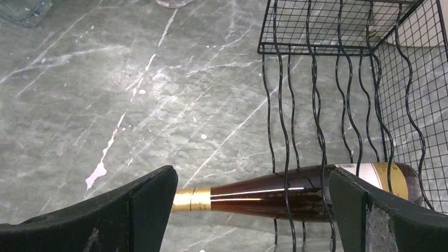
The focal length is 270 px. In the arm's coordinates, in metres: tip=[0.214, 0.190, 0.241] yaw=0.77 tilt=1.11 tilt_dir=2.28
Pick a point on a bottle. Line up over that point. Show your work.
Bottle: pixel (253, 197)
Spot straight below the gripper: (239, 190)
Offset right in the picture: about 0.016 m
Offset up in the picture: about -0.008 m
Picture right, in the arm's axes = (cos(yaw), sin(yaw)) = (cos(0.77), sin(0.77)) = (0.718, 0.696)
Picture up, in the arm's axes = (-sin(yaw), cos(yaw)) = (-0.696, 0.718)
Move = offset right * picture right + offset up * picture up = 0.016 * (0.718, 0.696) + (-0.008) * (-0.696, 0.718) = (0.017, 0.005) m
Goal = tip + move = (0.214, 0.190) + (0.017, 0.005) = (0.231, 0.195) m
Distance to move = sqrt(0.017^2 + 0.005^2) = 0.018 m
Lined up before moving (within 0.02 m)? 0.018 < 0.02, so yes
